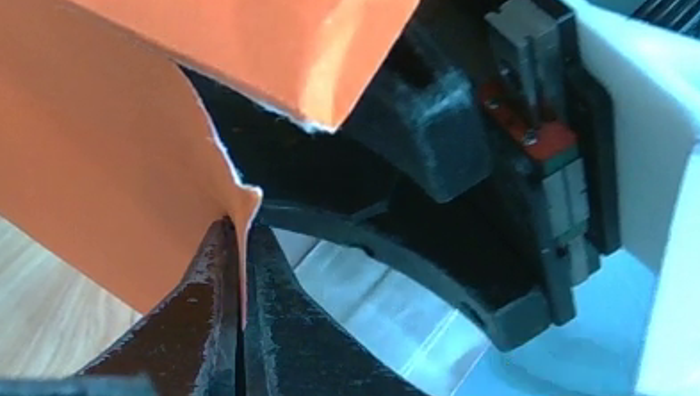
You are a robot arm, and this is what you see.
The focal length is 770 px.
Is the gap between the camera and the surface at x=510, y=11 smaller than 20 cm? Yep
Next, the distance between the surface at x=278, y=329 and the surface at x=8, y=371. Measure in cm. 29.4 cm
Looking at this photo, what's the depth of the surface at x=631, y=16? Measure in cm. 14.9 cm
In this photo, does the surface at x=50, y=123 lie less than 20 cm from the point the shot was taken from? Yep
